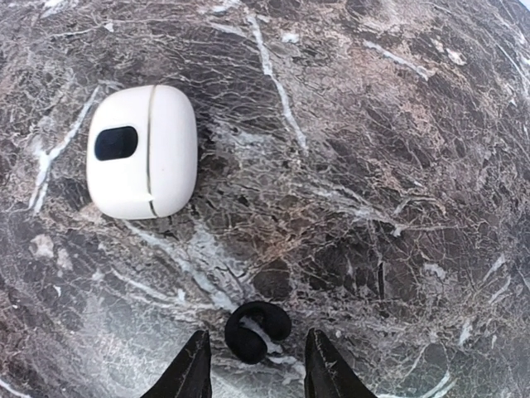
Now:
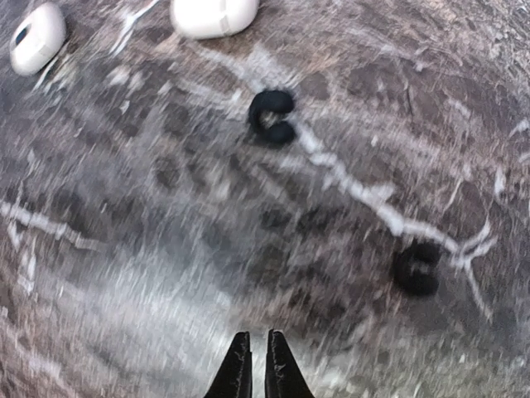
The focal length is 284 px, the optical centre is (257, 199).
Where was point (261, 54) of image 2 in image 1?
[207, 235]
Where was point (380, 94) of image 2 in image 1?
[349, 278]
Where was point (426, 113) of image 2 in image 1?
[399, 287]
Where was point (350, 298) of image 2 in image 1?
out of view
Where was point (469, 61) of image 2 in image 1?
[454, 204]
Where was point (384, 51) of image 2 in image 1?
[360, 217]
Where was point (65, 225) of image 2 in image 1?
[28, 392]
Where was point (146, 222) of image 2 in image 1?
out of view
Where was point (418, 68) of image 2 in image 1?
[397, 232]
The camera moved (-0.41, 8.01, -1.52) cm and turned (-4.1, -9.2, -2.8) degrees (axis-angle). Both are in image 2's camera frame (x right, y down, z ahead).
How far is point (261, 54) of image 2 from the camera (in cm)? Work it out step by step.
Match in image 1: (207, 235)
Lens distortion: too large to triangulate
Estimated depth ~ 13.3 cm
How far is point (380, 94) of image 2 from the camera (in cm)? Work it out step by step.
Match in image 1: (349, 278)
Lens distortion: too large to triangulate
Estimated depth ~ 12.5 cm
